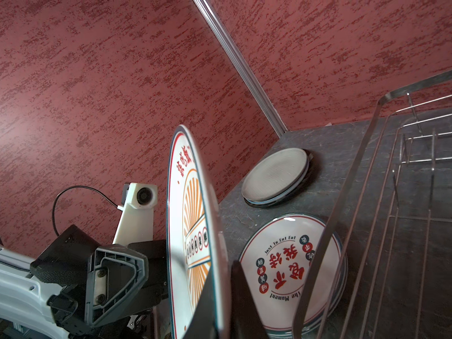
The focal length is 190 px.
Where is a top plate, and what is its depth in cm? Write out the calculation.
Pixel: (279, 170)
Edges: (243, 195), (306, 153)
Size in the image = √((306 - 243)² + (195 - 153)²) = 76 px
Physical size ≈ 20.4 cm
Distance from the camera = focal length × physical size / size in the image = 190 × 20.4 / 76 = 51.0 cm
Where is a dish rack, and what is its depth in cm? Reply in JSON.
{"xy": [421, 223], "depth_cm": 26.3}
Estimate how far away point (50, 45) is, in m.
0.560
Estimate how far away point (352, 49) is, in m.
0.456
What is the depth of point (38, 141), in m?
0.563
